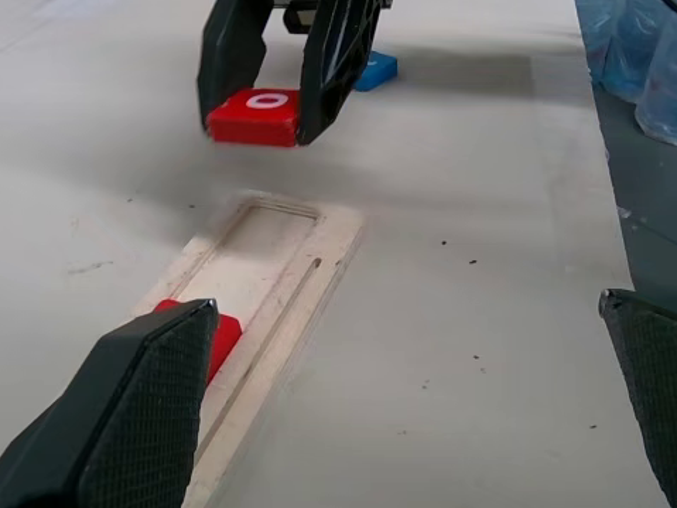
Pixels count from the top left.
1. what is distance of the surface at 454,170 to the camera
Approx. 251 mm
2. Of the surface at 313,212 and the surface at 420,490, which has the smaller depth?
The surface at 420,490
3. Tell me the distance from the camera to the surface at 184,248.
Approx. 221 mm
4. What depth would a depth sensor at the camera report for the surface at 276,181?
Approx. 253 mm
